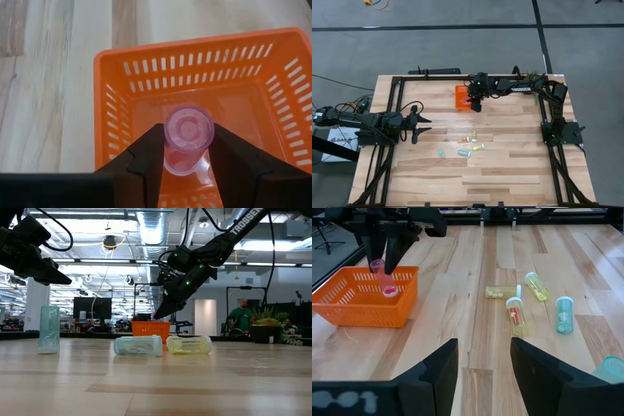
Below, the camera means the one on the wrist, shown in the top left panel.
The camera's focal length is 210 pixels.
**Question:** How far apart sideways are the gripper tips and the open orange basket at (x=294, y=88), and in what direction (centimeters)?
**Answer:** right 8.8 centimeters

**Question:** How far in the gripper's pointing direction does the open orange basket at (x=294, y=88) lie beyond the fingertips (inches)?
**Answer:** 2.2 inches

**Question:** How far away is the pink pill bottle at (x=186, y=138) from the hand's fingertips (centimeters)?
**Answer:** 1.5 centimeters

